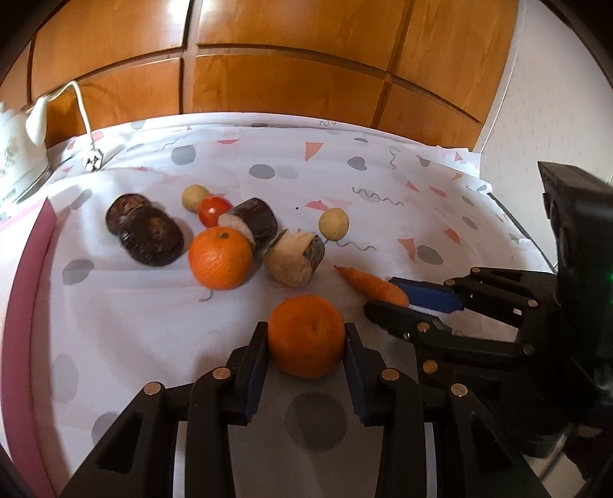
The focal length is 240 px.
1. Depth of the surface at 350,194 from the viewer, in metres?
Roughly 0.259m
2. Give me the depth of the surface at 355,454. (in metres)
Roughly 0.086m
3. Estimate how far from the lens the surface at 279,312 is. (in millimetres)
Roughly 110mm
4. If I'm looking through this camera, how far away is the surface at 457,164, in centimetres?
Roughly 44.3cm
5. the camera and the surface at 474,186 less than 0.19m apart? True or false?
False
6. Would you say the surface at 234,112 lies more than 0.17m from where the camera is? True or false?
True
